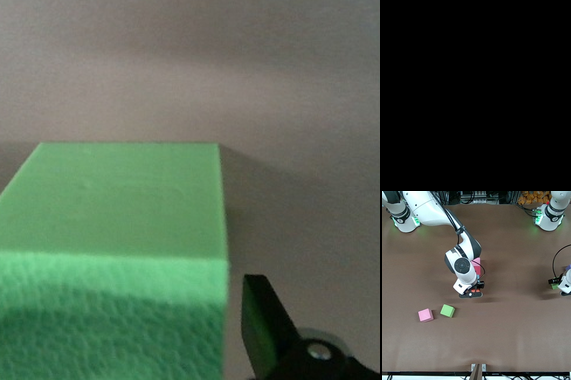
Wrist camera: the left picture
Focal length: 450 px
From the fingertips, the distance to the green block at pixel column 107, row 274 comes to 7.2 cm.
